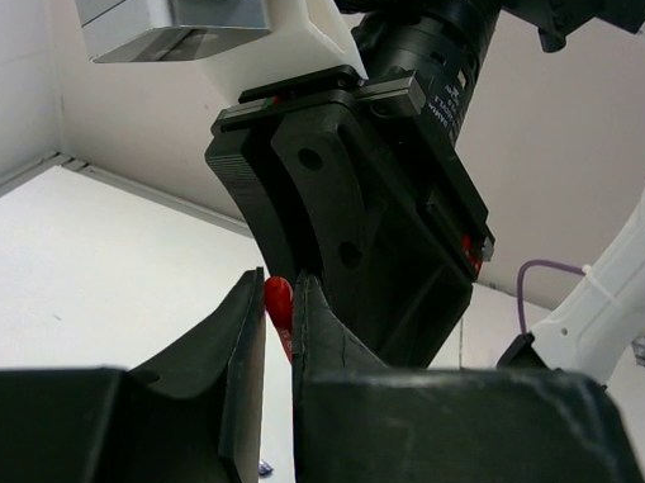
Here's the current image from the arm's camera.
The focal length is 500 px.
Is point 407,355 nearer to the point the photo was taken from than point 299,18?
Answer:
No.
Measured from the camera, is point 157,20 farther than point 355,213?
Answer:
No.
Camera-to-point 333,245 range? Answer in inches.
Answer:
6
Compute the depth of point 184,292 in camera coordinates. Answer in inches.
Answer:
24
